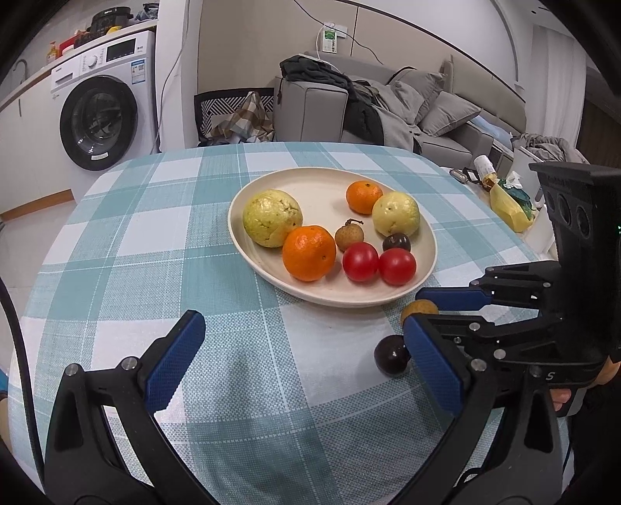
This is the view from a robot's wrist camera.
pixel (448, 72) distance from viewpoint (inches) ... 52
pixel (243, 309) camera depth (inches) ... 6
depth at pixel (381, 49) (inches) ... 49
